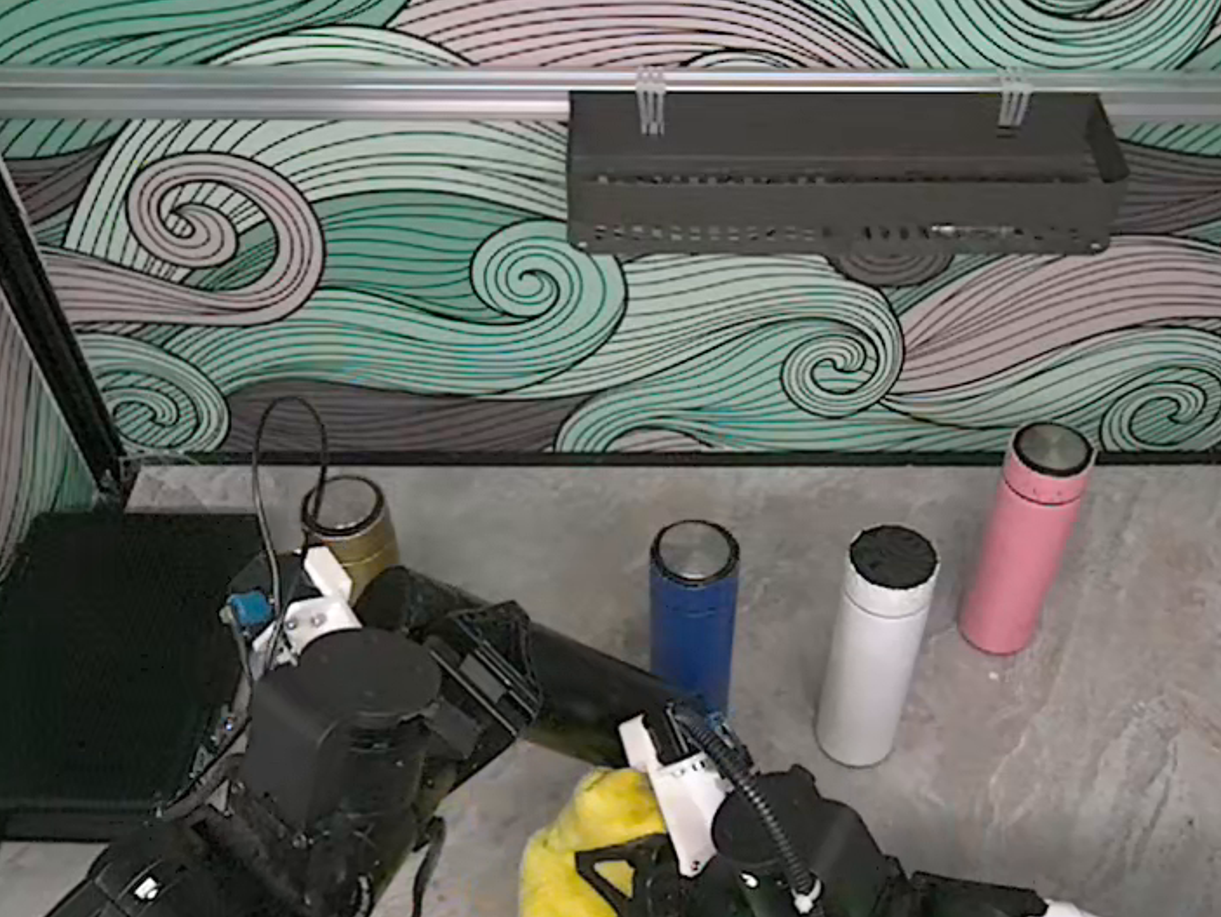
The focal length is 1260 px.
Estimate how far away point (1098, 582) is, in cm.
114.4
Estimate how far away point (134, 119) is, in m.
1.011
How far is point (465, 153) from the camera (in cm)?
102.2
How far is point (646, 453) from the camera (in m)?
1.271
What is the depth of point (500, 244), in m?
1.101
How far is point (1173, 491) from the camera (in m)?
1.216
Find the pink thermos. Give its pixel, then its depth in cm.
(1023, 545), 99.7 cm
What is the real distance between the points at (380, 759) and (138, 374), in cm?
85.4
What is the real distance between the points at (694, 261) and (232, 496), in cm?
49.8
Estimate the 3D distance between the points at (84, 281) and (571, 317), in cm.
43.2
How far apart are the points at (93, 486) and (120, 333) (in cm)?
17.9
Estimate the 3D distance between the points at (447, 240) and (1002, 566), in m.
0.545
